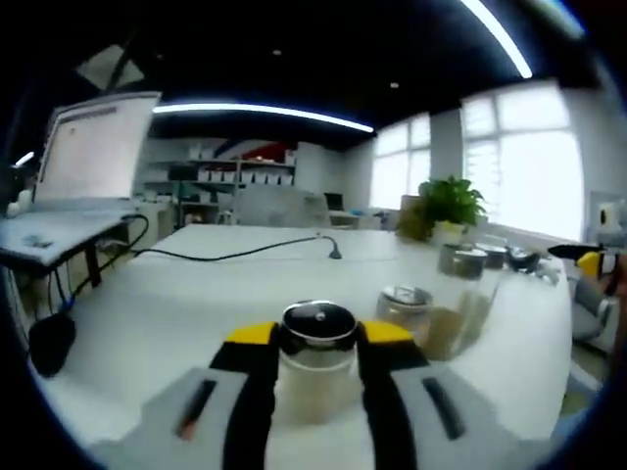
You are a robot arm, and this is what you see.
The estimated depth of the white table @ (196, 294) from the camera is 10.7 inches.
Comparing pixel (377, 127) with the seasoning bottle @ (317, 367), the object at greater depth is pixel (377, 127).
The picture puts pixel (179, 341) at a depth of 6.3 inches.
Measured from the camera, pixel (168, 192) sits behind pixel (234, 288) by 145.7 inches.
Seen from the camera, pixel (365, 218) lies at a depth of 128.6 inches.
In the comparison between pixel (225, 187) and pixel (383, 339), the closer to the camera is pixel (383, 339).
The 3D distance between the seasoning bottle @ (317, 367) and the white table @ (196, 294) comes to 10.6 inches.
